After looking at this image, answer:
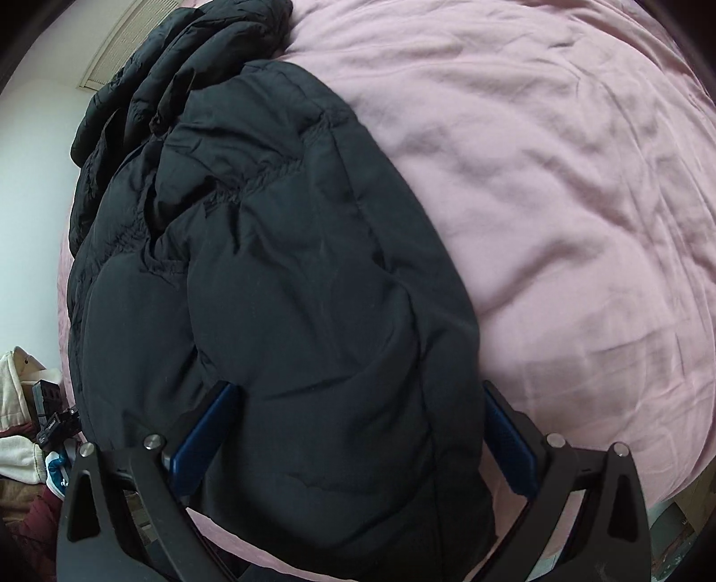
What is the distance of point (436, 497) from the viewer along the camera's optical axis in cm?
6.9

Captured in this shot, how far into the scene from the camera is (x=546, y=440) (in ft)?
0.205

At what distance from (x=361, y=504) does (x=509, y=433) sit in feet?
0.171

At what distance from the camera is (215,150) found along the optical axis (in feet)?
0.440

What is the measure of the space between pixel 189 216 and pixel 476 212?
0.144 meters

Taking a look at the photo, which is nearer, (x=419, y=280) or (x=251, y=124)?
(x=419, y=280)

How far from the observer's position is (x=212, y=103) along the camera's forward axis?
13.0cm

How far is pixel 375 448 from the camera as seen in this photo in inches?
2.88

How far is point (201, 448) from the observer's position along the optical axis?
0.234ft

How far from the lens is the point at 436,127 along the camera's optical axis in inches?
4.39

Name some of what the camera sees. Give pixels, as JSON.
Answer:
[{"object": "slatted vent", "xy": [120, 43]}]

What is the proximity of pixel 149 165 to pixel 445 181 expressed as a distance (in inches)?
8.03

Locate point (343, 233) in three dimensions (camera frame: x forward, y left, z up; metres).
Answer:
(0.087, 0.004, 0.022)

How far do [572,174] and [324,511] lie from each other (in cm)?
17.2

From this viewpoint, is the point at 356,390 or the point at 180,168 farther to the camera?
the point at 180,168

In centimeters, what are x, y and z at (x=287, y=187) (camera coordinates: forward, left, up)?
(11.6, 3.1, 5.2)

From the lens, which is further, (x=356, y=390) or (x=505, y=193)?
(x=505, y=193)

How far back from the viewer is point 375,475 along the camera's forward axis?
70 mm
